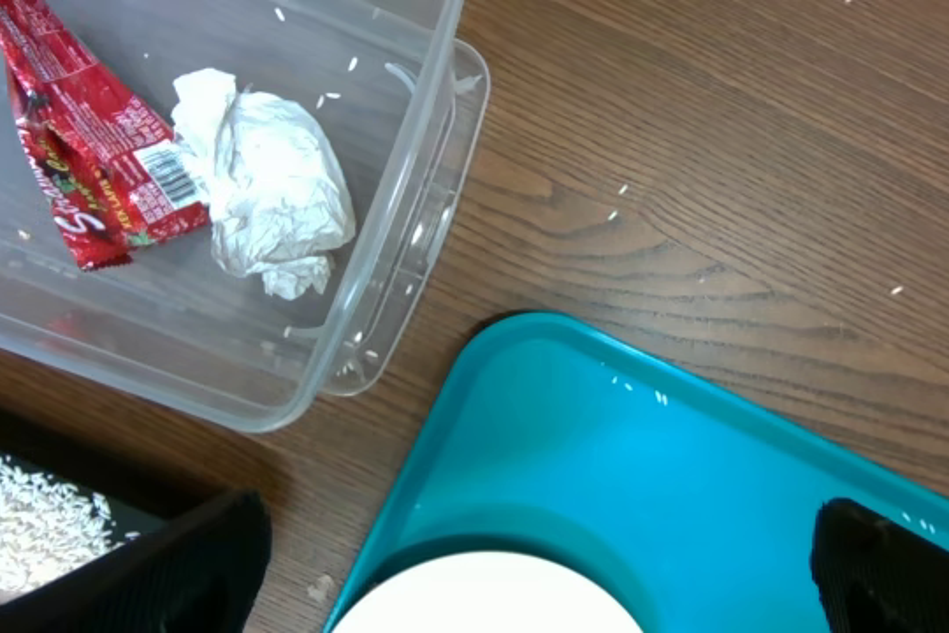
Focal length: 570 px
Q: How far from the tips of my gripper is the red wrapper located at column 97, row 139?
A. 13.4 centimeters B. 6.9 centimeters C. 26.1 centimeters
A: C.
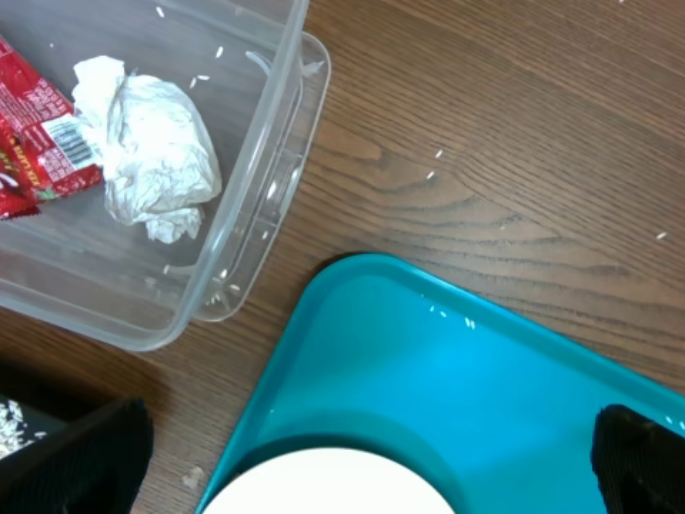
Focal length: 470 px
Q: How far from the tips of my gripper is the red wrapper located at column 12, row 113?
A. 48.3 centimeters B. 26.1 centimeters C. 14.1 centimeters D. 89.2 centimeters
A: B.
